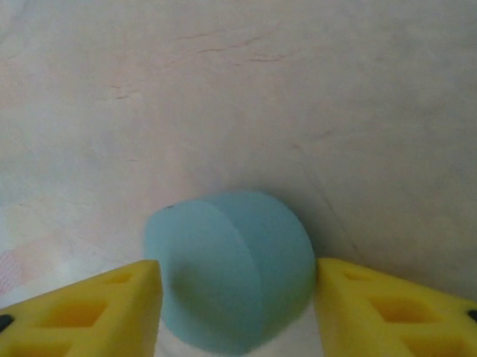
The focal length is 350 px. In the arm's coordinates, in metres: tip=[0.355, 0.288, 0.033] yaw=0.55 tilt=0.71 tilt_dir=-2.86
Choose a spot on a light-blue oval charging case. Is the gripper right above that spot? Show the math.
Light-blue oval charging case: pixel (231, 273)
Spot straight below the gripper: (236, 277)
Offset right in the picture ≈ 0.006 m
Offset up in the picture ≈ 0.009 m
Picture right, in the arm's axes = (cos(yaw), sin(yaw)) = (cos(0.55), sin(0.55)) = (0.853, 0.523)
Picture up, in the arm's axes = (-sin(yaw), cos(yaw)) = (-0.523, 0.853)
Move = offset right · picture right + offset up · picture up = 0.006 · (0.853, 0.523) + 0.009 · (-0.523, 0.853) = (0.000, 0.011) m
Goal = tip + move = (0.355, 0.288) + (0.000, 0.011) = (0.355, 0.299) m
Distance to move = √(0.000² + 0.011²) = 0.011 m
Lined up (within 0.02 m)? 0.011 < 0.02, so yes
